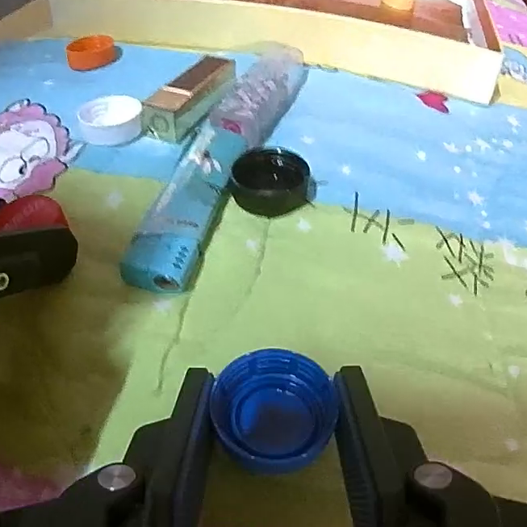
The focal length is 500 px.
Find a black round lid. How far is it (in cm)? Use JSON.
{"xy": [270, 181], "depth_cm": 18.6}
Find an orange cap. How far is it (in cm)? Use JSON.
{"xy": [95, 49], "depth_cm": 26.5}
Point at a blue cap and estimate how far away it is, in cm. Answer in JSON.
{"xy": [274, 410], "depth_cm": 11.0}
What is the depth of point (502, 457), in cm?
12.3
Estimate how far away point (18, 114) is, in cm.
23.3
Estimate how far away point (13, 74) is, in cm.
26.6
